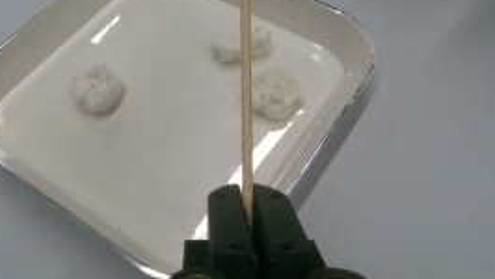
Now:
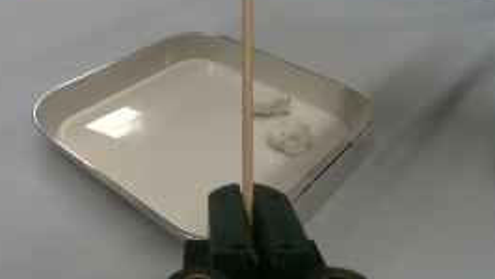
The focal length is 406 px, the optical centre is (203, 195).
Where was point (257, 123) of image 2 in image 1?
[231, 77]
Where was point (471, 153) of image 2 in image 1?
[494, 82]
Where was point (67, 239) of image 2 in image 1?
[29, 272]
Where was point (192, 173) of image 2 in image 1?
[160, 162]
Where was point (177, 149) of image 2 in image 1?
[139, 128]
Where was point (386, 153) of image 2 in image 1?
[390, 97]
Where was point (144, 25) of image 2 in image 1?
out of view
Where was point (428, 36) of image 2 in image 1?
out of view
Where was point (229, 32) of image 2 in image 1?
out of view
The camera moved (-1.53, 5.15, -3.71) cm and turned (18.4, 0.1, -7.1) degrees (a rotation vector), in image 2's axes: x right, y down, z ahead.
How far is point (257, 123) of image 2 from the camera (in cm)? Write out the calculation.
Match in image 1: (231, 77)
Lens distortion: small
Corrected for the turn = (231, 77) rotated by (-18.4, -0.1, 7.1) degrees = (235, 214)
Parallax in y = 214 − 123 = 91 px
Pixels from centre = 214 − 195 = 19 px
Depth = (focal length × move down − pixels from centre × move ahead) / parallax = (406 × 5.15 − 19 × (-3.71)) / 91 = (2090.9 − (-70.49)) / 91 = 2161.39 / 91 = 23.8 cm
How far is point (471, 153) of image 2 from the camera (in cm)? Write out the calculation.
Match in image 1: (494, 82)
Lens distortion: small
Corrected for the turn = (494, 82) rotated by (-18.4, -0.1, 7.1) degrees = (490, 251)
Parallax in y = 251 − 153 = 98 px
Pixels from centre = 251 − 195 = 56 px
Depth = (focal length × move down − pixels from centre × move ahead) / parallax = (406 × 5.15 − 56 × (-3.71)) / 98 = (2090.9 − (-207.76)) / 98 = 2298.66 / 98 = 23.5 cm
